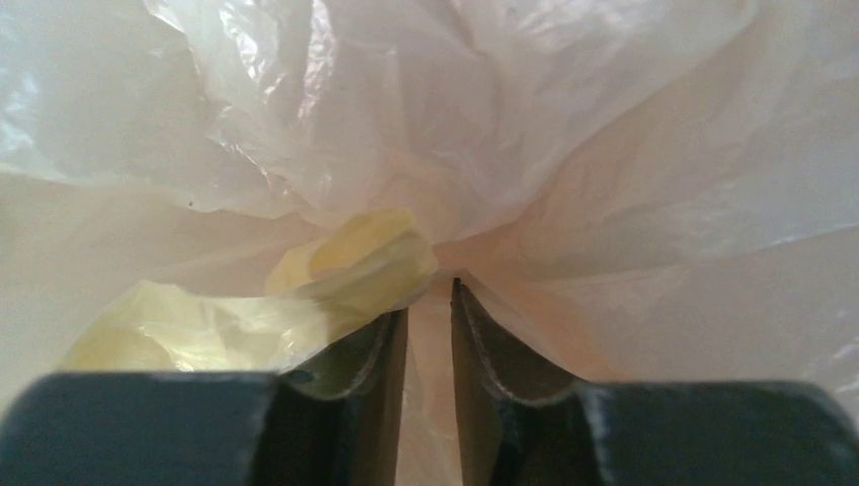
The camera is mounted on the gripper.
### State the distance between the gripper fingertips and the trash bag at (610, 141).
80 mm from the fingertips.

